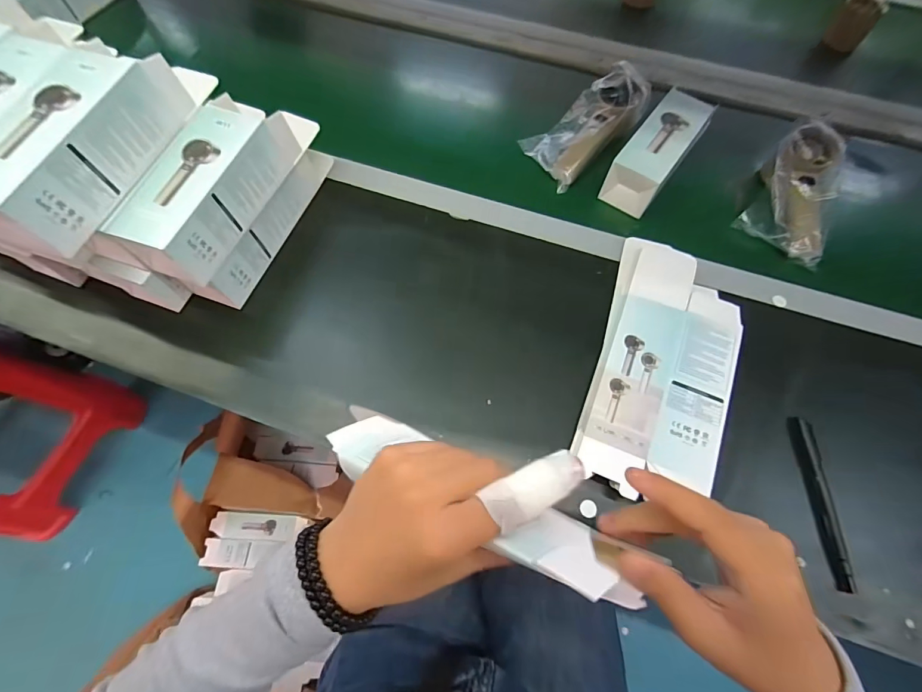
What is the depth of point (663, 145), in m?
0.492
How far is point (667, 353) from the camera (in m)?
0.400
